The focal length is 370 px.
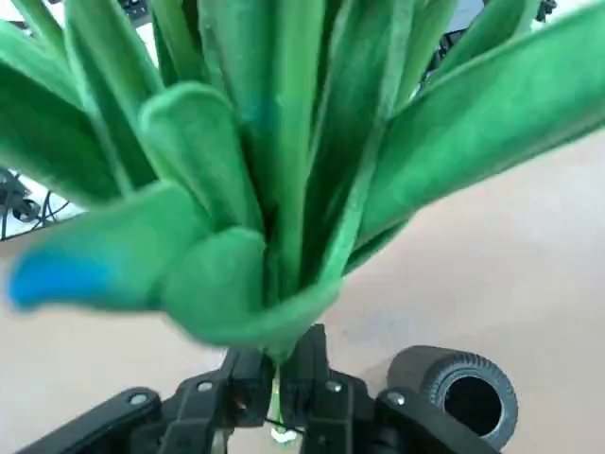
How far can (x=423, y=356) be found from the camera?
427 millimetres

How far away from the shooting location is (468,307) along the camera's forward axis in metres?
0.557

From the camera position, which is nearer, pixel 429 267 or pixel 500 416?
pixel 500 416

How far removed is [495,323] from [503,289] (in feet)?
0.178

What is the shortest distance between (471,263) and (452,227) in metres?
0.064

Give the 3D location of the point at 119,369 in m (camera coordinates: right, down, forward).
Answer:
(-0.282, 0.210, 0.551)

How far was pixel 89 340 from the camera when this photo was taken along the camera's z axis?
565 mm

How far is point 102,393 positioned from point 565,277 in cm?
72.9

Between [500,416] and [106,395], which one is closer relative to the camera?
[500,416]

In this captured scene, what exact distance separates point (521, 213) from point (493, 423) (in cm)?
37.3

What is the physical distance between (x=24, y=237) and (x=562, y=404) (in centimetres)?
87.3

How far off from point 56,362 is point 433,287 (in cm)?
59.4

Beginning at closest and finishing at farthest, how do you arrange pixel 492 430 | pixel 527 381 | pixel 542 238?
pixel 492 430, pixel 527 381, pixel 542 238

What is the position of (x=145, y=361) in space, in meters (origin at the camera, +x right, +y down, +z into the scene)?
(-0.244, 0.199, 0.553)

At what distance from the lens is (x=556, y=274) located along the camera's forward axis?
0.565m

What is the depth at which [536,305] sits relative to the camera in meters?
0.554

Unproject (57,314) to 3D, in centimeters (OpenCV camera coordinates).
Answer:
(-39.7, 13.4, 57.9)

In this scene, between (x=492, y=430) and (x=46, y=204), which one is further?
(x=46, y=204)

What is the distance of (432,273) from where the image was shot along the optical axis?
22.58 inches

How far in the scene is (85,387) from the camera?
21.48 inches

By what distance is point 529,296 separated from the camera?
21.96 inches

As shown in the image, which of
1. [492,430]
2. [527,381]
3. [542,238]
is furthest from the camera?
[542,238]

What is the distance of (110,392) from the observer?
1.778ft
